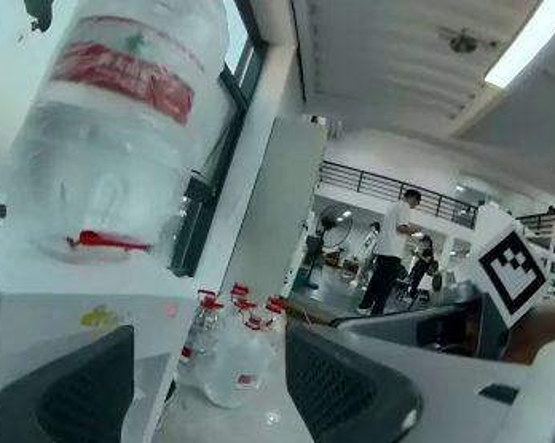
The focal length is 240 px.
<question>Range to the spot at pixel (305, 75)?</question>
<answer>2.52m</answer>
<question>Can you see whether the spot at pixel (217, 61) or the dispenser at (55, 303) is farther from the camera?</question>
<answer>the spot at pixel (217, 61)</answer>
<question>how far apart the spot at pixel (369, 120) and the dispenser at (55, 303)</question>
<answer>3.40m</answer>
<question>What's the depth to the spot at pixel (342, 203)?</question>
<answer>8.22m</answer>
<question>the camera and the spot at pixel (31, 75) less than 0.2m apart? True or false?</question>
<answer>false</answer>
